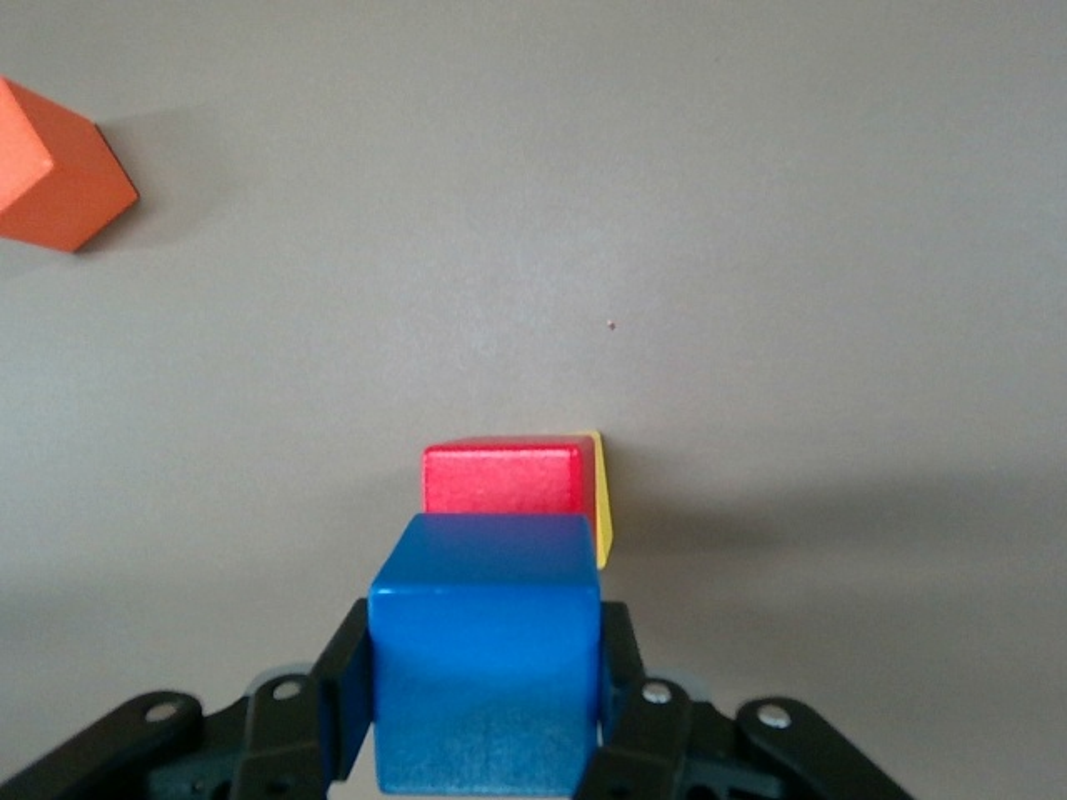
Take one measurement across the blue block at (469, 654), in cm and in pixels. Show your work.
Actual size ~ 4.7 cm
Opposite edges: (374, 654), (597, 654)
Apparent size = 597 - 374 = 223 px
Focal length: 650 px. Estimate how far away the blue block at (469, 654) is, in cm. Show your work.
Distance from the camera = focal length * actual size / apparent size = 650 * 4.7 / 223 = 13.7 cm
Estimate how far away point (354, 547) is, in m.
0.306
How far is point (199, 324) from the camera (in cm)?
31.7
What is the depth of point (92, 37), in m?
0.324
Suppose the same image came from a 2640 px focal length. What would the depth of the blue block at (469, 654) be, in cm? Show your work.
Distance from the camera = focal length * actual size / apparent size = 2640 * 4.7 / 223 = 55.6 cm
